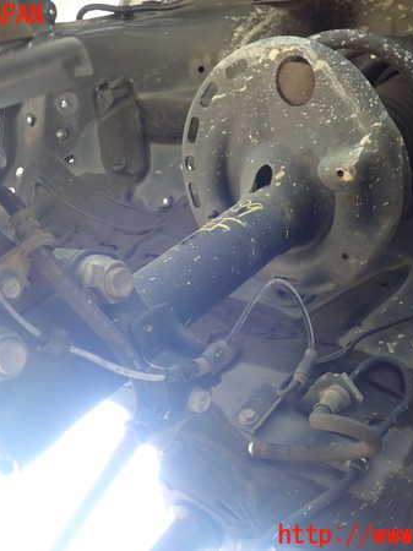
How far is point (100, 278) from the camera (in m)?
0.355
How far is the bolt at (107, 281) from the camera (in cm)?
36.7
